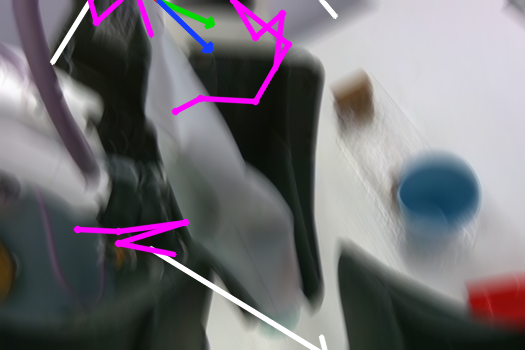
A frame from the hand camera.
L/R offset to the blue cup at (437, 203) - 0.221 metres to the right
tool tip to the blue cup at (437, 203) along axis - 0.236 metres
